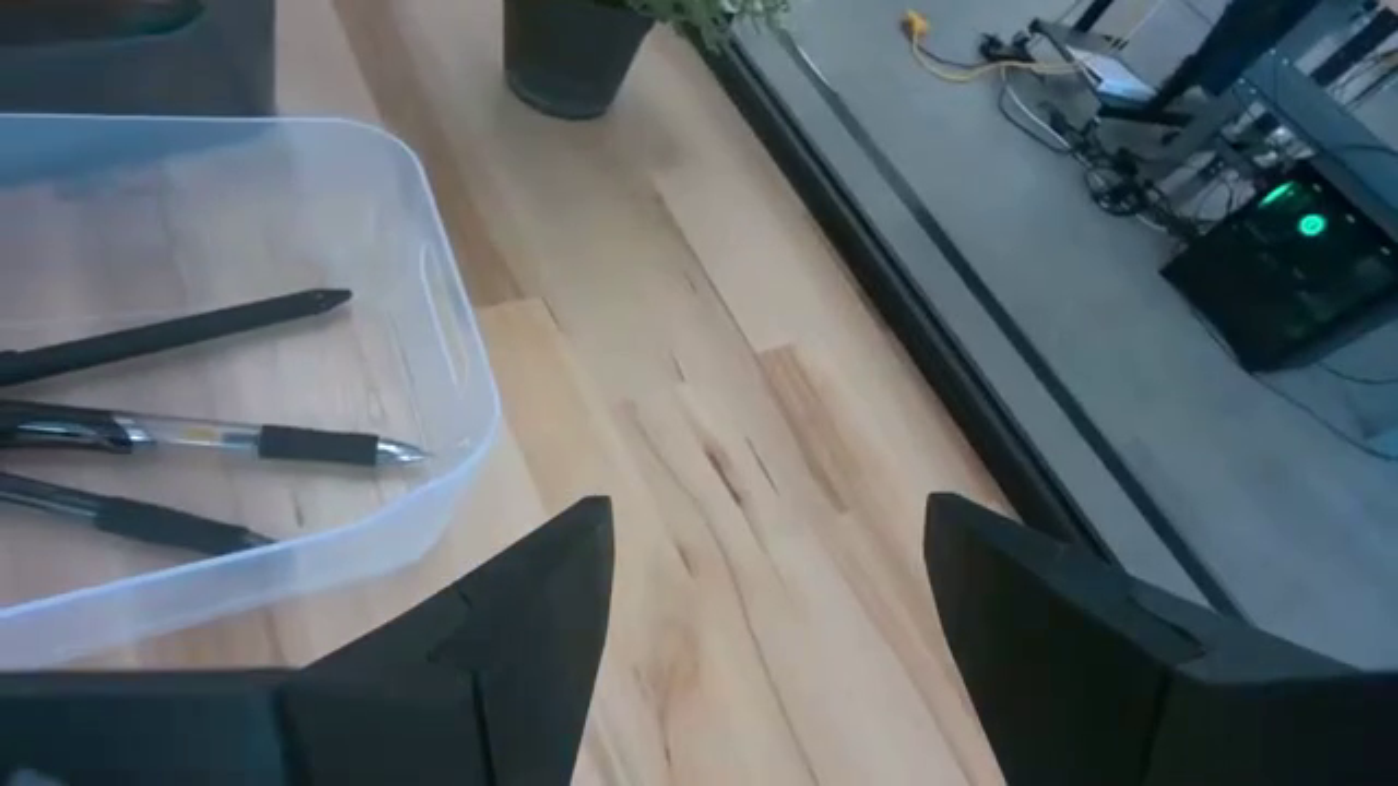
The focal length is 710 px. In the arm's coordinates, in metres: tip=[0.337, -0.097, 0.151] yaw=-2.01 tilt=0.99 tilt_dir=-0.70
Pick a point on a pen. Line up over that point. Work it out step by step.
Pen: at (36, 424)
Where the gripper would land: (552, 707)
Error right in the picture: about -0.174 m
Error up in the picture: about 0.072 m
Picture right, in the arm's axes = (cos(yaw), sin(yaw)) = (cos(-2.01), sin(-2.01)) = (-0.425, -0.905)
Picture up, in the arm's axes = (-sin(yaw), cos(yaw)) = (0.905, -0.425)
Move = error right * picture right + error up * picture up = -0.174 * (-0.425, -0.905) + 0.072 * (0.905, -0.425) = (0.139, 0.127) m
Goal = tip + move = (0.337, -0.097) + (0.139, 0.127) = (0.476, 0.030) m
Distance to move = sqrt(0.139^2 + 0.127^2) = 0.188 m
Lined up already (within 0.02 m)? 0.188 >= 0.02, so no
